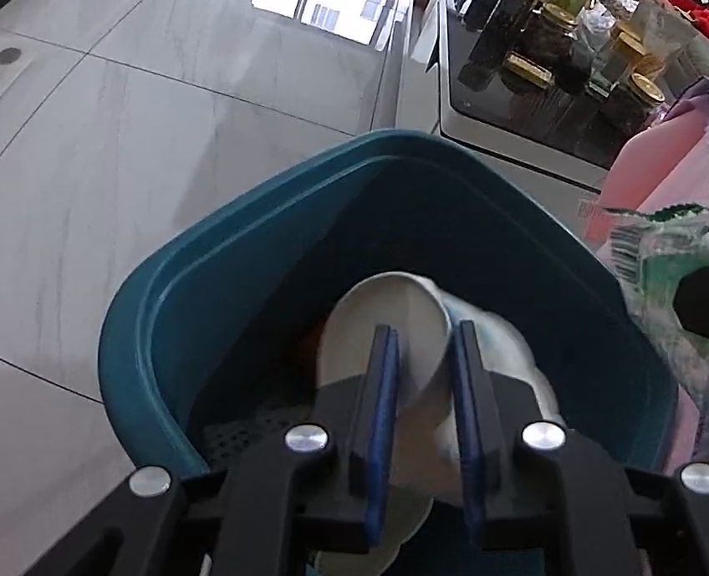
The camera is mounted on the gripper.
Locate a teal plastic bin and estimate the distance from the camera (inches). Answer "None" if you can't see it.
(193, 313), 8 inches

